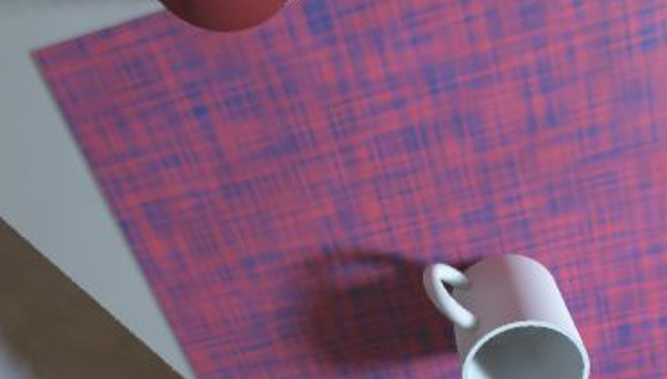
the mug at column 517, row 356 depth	42.8 cm
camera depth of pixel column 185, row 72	39.2 cm
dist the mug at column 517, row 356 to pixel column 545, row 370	2.8 cm
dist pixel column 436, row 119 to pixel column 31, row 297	63.0 cm
